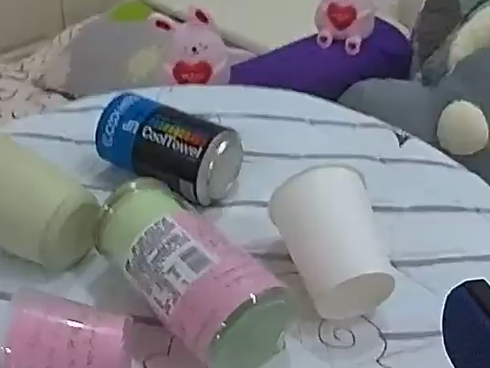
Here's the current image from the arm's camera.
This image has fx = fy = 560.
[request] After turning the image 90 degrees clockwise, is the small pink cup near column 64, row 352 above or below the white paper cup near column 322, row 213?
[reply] Above
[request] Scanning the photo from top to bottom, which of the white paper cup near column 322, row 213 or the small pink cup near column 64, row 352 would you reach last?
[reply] The small pink cup
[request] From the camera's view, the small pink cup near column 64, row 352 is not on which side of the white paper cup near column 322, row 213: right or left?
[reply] Right
